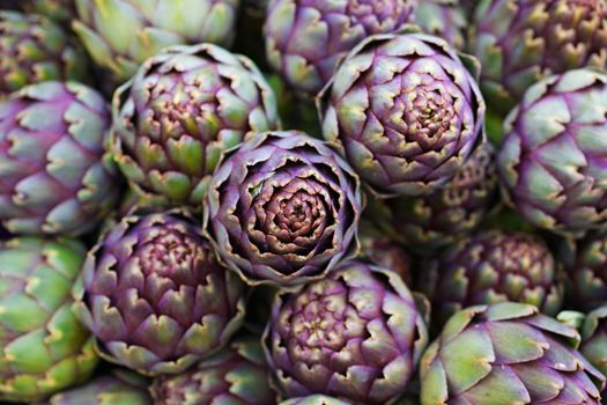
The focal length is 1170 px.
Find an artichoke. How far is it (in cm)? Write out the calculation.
Pixel: (157, 295)
Endpoints: (95, 247), (222, 345)
Size in pixels = √((222 - 95)² + (345 - 247)²) = 160 px
Real size ≈ 8.3 cm
Depth = focal length · real size / size in pixels = 1170 · 8.3 / 160 = 60.7 cm
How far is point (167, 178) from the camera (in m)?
0.61
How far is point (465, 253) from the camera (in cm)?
66.0
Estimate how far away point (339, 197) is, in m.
0.56
